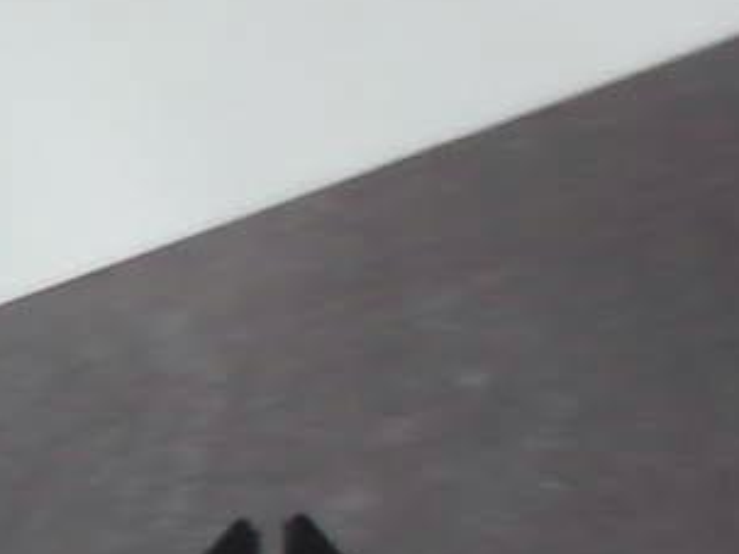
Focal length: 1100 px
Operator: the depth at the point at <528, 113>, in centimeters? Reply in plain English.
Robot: It's 76.3cm away.
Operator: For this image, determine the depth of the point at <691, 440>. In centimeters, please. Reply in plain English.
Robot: About 45.2cm.
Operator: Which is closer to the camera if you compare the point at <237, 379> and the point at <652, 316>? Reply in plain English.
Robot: It looks like the point at <652, 316> is nearer.
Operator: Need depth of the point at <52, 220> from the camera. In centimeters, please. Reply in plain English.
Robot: About 80.4cm from the camera.
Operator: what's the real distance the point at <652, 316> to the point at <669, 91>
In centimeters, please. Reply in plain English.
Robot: Roughly 23.4cm.
